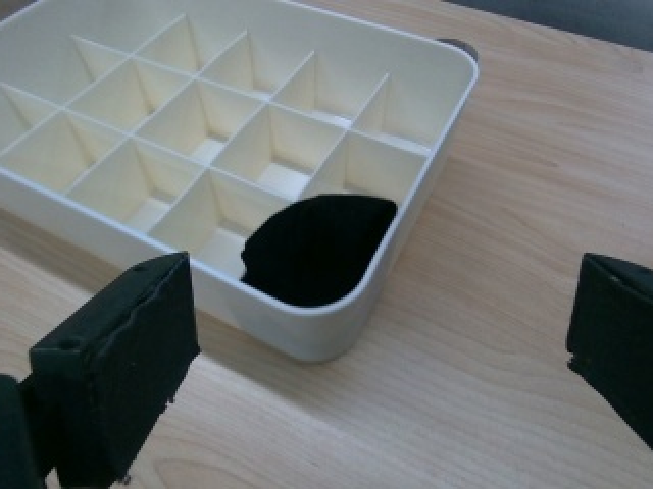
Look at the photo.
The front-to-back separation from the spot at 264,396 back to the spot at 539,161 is 87 mm.
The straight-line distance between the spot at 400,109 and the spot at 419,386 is 190 mm.
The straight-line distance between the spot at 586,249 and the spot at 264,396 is 213 mm.
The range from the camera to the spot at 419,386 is 228 mm.
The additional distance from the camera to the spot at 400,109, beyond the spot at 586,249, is 42 mm.
